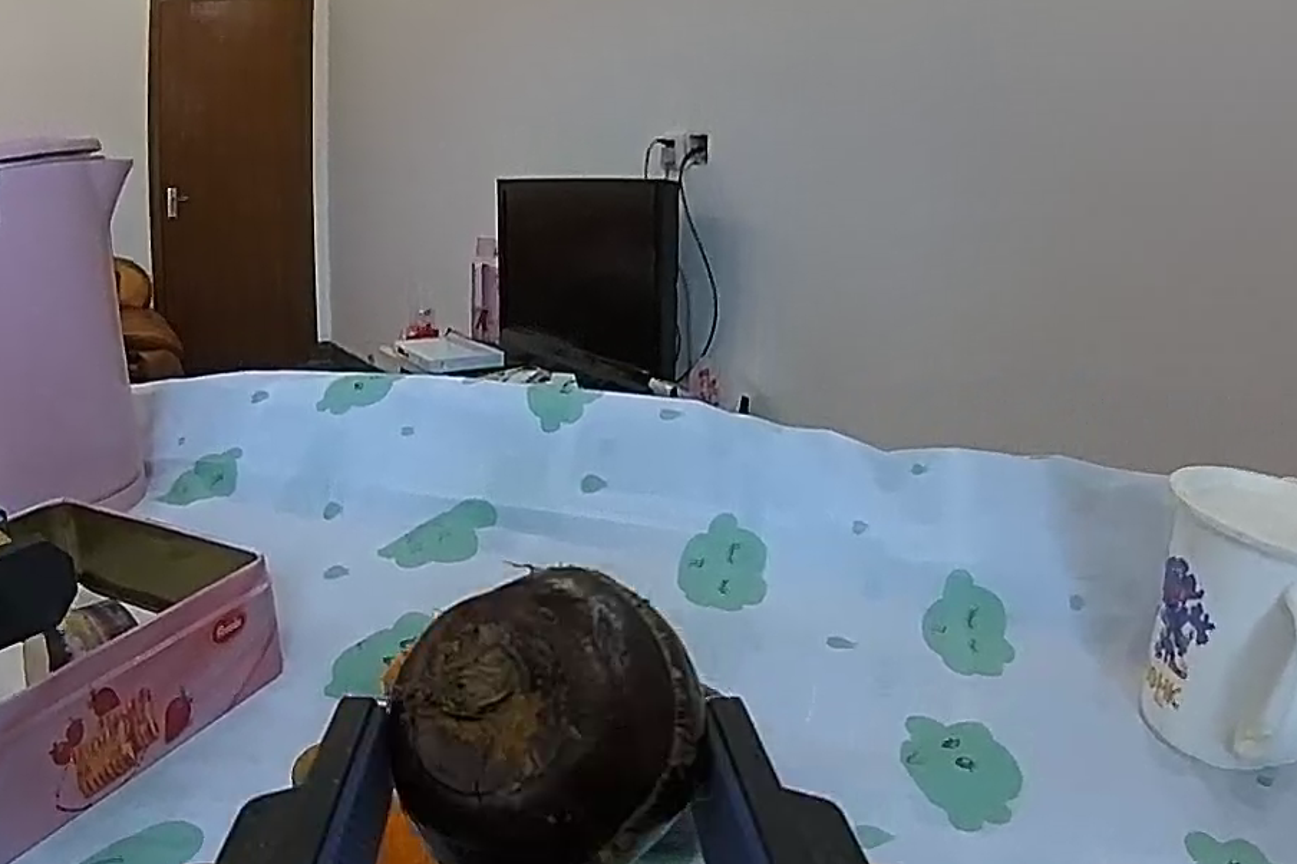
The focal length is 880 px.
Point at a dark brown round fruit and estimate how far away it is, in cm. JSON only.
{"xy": [545, 741], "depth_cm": 10.1}
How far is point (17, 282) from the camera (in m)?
0.422
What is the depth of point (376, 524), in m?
0.479
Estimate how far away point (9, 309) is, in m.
0.424
